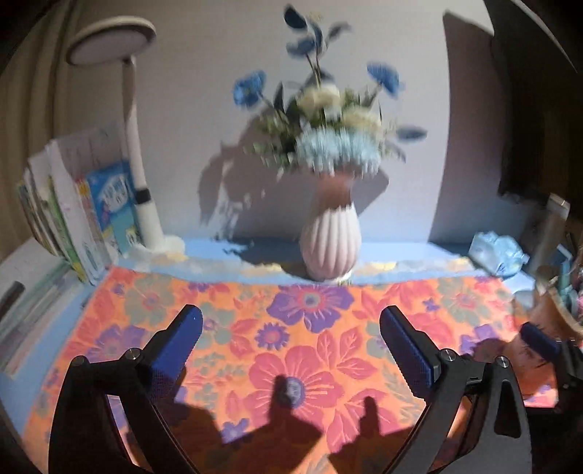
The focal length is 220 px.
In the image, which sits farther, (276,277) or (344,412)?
(276,277)

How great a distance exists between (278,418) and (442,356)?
16.6 centimetres

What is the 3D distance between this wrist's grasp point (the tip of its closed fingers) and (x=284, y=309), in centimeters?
16.5

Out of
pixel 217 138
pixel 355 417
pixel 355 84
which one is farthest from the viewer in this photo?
pixel 217 138

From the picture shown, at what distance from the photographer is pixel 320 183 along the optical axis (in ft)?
0.891

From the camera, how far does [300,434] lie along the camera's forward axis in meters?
0.144

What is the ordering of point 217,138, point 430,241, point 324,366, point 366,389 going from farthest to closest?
point 430,241, point 217,138, point 324,366, point 366,389

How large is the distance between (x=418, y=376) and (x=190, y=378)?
22.0cm

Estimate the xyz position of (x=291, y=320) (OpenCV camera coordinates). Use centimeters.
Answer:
(0.3, 9.7, 26.9)

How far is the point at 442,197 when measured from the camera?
38.6 centimetres

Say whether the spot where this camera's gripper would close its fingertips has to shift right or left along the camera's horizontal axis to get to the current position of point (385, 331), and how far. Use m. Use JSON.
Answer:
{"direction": "right", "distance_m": 0.050}

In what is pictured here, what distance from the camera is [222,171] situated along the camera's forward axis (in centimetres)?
40.5

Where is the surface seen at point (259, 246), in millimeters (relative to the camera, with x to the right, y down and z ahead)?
(-59, 7, 444)

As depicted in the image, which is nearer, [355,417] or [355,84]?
[355,417]

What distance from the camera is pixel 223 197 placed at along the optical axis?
1.416 feet

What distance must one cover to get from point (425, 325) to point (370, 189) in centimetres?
26.4

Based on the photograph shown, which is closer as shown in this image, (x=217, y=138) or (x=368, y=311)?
(x=368, y=311)

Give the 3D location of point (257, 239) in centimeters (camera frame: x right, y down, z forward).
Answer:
(-6.7, -0.9, 47.1)

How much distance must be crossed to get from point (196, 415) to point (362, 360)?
0.182m

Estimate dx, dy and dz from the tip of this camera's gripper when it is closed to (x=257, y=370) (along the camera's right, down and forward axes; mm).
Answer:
(-34, 99, 76)

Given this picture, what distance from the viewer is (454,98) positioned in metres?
0.279

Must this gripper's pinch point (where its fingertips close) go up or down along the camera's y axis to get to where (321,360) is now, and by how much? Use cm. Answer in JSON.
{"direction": "down", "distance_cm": 9.1}

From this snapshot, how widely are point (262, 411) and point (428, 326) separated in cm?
22.5

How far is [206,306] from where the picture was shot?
28.6 centimetres

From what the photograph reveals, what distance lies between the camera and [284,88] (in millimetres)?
313

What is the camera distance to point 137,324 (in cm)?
24.6

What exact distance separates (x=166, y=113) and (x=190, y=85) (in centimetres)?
7.4
